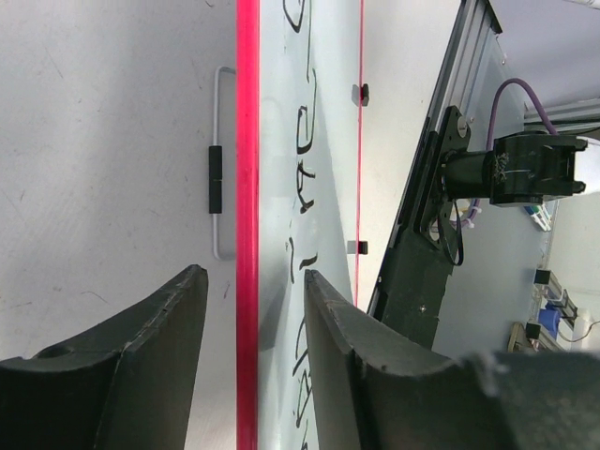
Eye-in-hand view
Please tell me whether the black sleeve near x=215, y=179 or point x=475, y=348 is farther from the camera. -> Point x=475, y=348.
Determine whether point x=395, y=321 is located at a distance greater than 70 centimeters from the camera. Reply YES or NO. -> NO.
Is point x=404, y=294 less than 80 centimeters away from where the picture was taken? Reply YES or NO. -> YES.
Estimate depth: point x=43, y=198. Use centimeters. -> Roughly 23.0 centimeters.
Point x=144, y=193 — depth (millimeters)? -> Roughly 276 millimeters.
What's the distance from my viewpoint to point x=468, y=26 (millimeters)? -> Roughly 628 millimeters.
